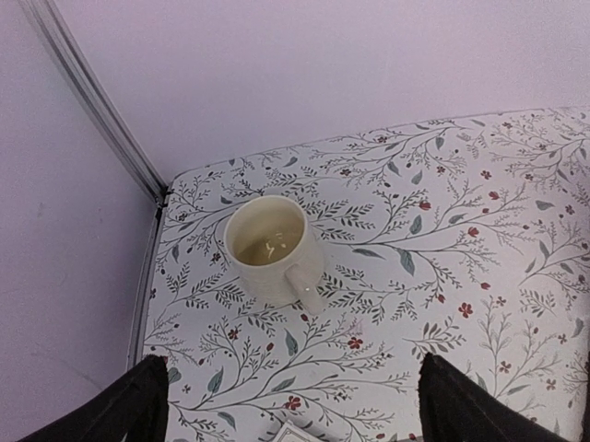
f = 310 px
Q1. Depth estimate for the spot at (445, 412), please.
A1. 7.2 cm.

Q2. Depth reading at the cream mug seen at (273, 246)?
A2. 38.4 cm.

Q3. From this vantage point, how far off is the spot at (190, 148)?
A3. 50.7 cm.

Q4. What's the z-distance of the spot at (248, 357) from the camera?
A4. 32.2 cm.

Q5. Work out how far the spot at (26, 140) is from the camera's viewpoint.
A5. 27.6 cm.

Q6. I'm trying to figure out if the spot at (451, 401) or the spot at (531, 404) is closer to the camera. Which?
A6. The spot at (451, 401).

